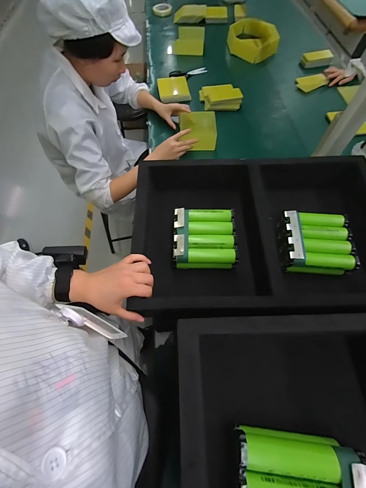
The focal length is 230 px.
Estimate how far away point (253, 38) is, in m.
1.240
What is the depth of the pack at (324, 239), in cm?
52.7
